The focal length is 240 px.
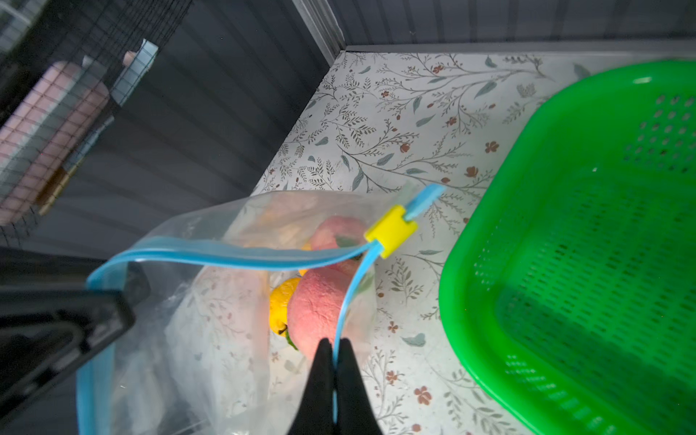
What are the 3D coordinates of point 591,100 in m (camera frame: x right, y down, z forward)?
(0.206, -0.086, 0.197)

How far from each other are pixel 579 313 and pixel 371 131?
0.348 m

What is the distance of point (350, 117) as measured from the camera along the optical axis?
0.475 m

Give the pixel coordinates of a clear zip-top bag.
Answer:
[210,338]

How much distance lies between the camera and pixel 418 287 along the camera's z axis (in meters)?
0.302

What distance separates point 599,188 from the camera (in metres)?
0.245

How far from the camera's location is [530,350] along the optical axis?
0.229 m

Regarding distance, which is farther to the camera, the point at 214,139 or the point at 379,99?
the point at 214,139

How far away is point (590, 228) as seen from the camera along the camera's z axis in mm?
238

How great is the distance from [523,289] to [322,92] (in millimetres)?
499

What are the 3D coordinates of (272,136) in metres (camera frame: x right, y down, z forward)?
(-0.156, -0.171, 0.581)

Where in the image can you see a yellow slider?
(392, 230)

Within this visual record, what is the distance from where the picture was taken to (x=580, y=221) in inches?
9.60

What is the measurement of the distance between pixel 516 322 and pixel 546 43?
34.7cm

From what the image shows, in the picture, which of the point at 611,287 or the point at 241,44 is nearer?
the point at 611,287

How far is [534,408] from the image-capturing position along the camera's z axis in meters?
0.153

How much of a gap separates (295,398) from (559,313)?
31.5cm

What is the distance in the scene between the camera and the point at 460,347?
18.3cm

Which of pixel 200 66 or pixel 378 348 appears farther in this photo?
pixel 200 66
